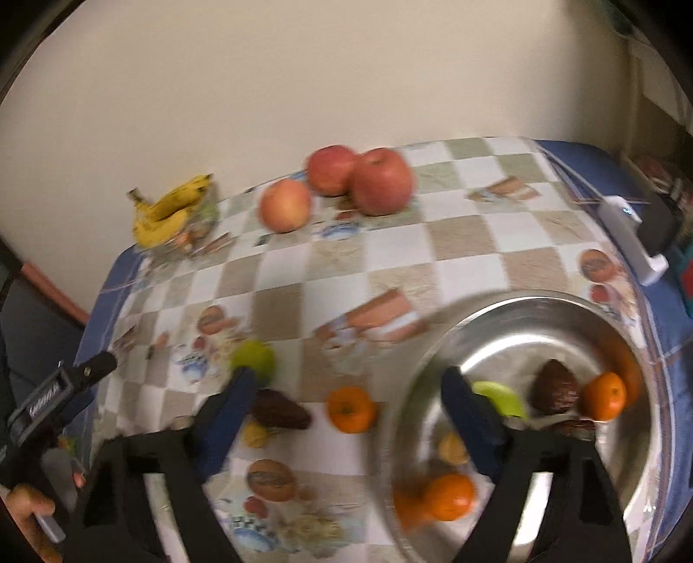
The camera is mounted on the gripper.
<question>11 inches — is the dark avocado at <280, 413> closer than that to the camera? Write 1 for yes and 0 for no.</question>
<answer>1</answer>
<question>Find the distance between the green fruit at <256, 357> and the camera. Answer in inches.</question>
<answer>8.6</answer>
<question>depth from camera for the spot at <277, 122>
Answer in inches.</question>
<answer>13.8</answer>
<question>What's the spatial distance between the green fruit at <256, 357> and the dark avocado at <280, 413> (inches)?</question>
<answer>2.1</answer>
<question>Give an estimate of the distance between the spot at <384, 95> and the spot at <500, 423>. Answer in inches.</question>
<answer>16.3</answer>
<question>Camera distance of the spot at <173, 351> (inches)?</question>
<answer>11.8</answer>
<question>Give me the depth of the spot at <199, 190>. Answer in inches.</question>
<answer>14.0</answer>
<question>is the spot at <409, 493> more distant from the lens than the spot at <384, 95>
Write 1 for yes and 0 for no.</question>
<answer>0</answer>
